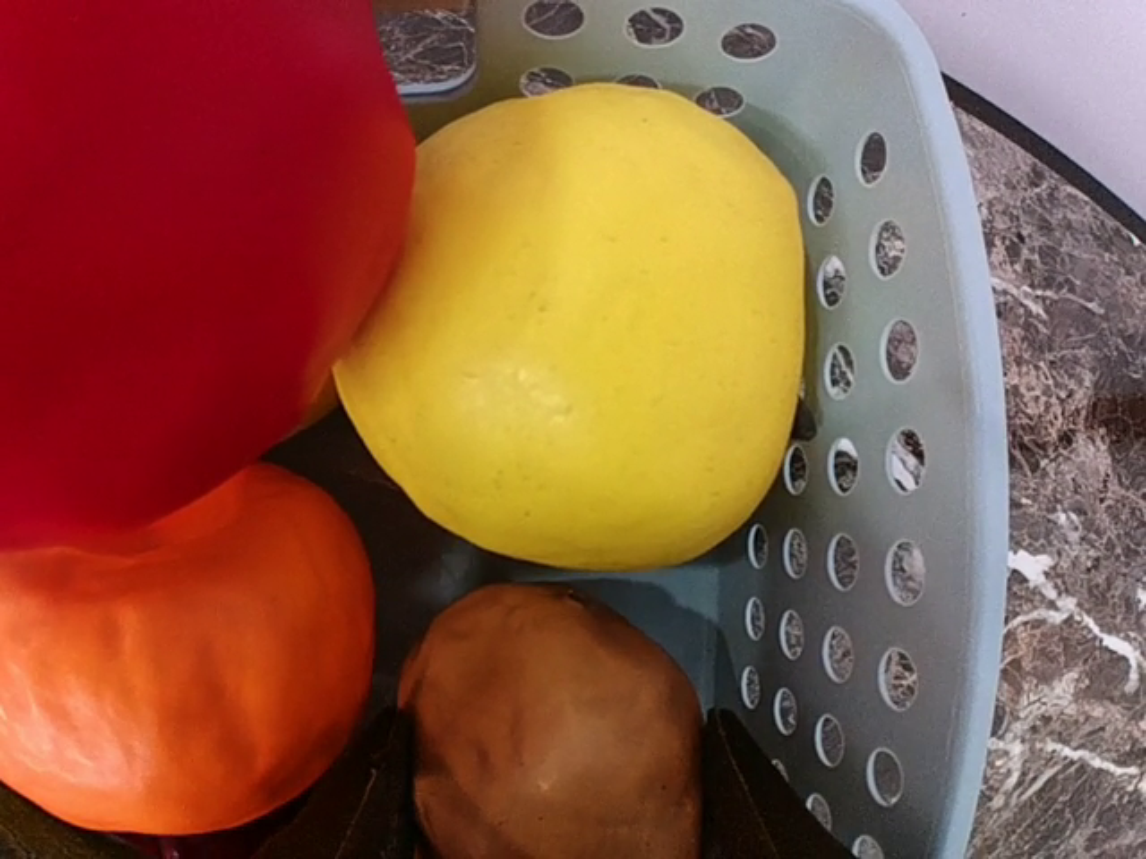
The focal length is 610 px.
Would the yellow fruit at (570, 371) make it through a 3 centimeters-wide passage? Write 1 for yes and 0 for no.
0
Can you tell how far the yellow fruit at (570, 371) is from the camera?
Approx. 6.4 centimeters.
